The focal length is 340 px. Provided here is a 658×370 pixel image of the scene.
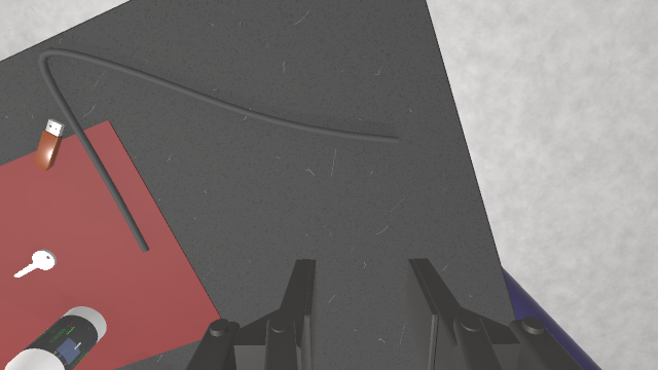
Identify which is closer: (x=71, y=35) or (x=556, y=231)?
(x=71, y=35)

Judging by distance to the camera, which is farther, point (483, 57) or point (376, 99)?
point (483, 57)

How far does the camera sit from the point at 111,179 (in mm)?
332

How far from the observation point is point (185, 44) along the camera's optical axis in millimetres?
302

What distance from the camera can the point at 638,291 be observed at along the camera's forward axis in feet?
4.740

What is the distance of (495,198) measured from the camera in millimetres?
1326

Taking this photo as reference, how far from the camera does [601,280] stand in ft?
4.687

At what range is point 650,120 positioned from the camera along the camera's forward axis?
1244 millimetres

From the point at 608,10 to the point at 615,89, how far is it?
27.1 cm

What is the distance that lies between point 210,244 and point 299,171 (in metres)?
0.125

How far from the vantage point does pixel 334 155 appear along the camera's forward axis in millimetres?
330

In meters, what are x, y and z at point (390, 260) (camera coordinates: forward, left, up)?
(0.362, -0.066, -0.081)

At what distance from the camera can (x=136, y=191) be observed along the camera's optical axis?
33.8cm

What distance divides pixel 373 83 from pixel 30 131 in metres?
0.330

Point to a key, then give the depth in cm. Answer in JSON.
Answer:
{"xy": [39, 262], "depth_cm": 35.6}

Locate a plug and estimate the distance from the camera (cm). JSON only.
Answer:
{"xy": [49, 145], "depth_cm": 31.8}

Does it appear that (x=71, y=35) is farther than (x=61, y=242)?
No

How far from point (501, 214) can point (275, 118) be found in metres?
1.280

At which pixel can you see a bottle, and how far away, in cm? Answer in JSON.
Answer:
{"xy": [63, 342], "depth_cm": 32.9}

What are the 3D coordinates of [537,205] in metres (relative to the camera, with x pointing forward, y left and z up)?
(1.334, -0.823, -0.079)
